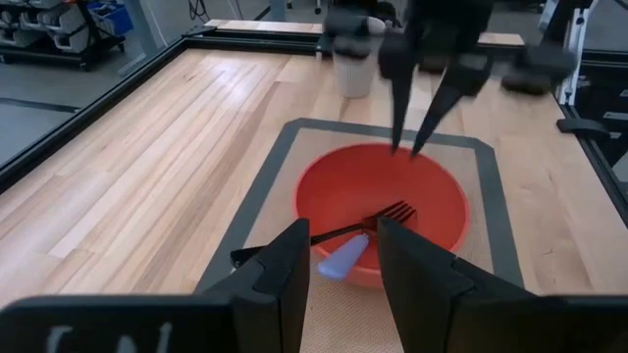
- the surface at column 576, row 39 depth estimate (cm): 51.0
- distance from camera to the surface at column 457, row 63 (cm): 23.2
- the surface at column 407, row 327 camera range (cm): 8.0
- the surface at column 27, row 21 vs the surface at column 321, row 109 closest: surface at column 321, row 109
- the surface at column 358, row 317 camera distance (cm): 27.5
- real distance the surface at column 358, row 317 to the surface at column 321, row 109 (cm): 33.6
